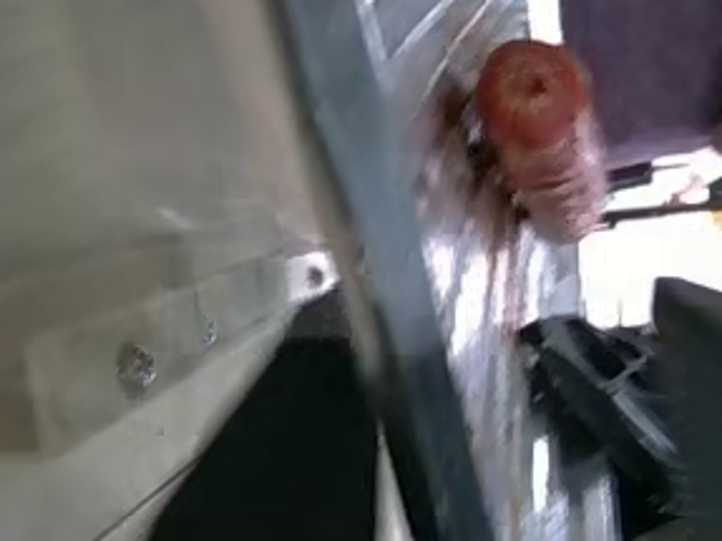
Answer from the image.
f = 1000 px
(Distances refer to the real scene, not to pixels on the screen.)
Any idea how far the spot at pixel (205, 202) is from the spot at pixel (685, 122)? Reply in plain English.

Going straight from the spot at pixel (205, 202) to the spot at pixel (685, 122) covers 748 mm.

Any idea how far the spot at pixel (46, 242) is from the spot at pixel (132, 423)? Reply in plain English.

Going straight from the spot at pixel (46, 242) to the spot at pixel (132, 423) covers 52 mm.

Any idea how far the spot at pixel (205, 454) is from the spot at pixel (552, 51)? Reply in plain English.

Going straight from the spot at pixel (205, 454) to the spot at pixel (552, 51) covers 109 mm.

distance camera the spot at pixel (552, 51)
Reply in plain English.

Along the camera's viewing axis, the spot at pixel (552, 51) is 159 mm out.

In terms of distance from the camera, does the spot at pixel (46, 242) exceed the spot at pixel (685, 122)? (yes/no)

no

